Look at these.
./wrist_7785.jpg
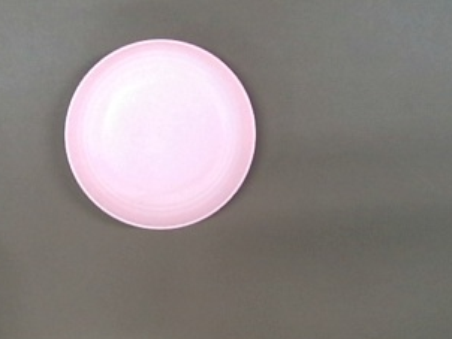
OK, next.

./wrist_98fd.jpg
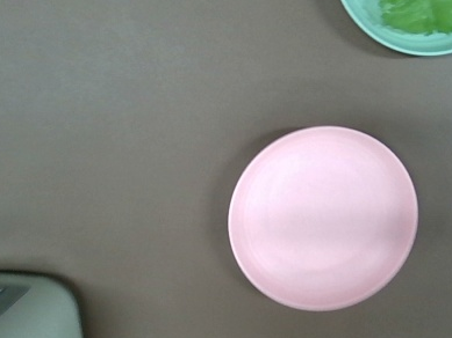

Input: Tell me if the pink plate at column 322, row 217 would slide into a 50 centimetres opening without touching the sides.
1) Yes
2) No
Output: 1
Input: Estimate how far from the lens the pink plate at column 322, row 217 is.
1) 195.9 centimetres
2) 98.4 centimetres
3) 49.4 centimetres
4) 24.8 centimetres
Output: 3
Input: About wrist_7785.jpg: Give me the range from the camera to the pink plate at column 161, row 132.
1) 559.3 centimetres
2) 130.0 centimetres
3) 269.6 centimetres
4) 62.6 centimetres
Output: 4
